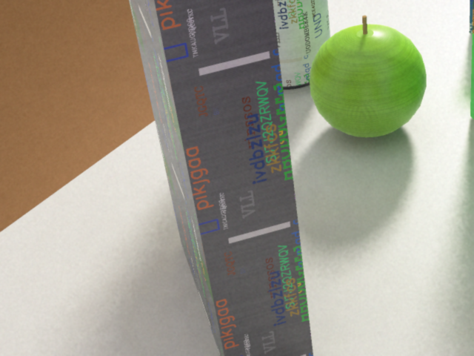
Input: does the surface at (258, 66) exceed 0.1 m in distance from the camera
Yes or no?
Output: yes
Input: distance camera the surface at (26, 46)
Tell me briefly.
Output: It's 2.279 m away.
Input: Which is the more distant of the surface at (246, 337) and the surface at (122, 280)? Tell me briefly.
Output: The surface at (122, 280) sits farther back.
Input: Where along the depth axis is the surface at (100, 281), counting from the camera? Tell me briefly.
Output: About 0.463 m.
Input: Compute the depth of the surface at (335, 102) in camera coordinates. Tell me briefly.
Output: The depth is 0.501 m.
Input: How far is the surface at (361, 302) from where the picture was taken? Tell me briefly.
Output: 0.429 m, roughly.
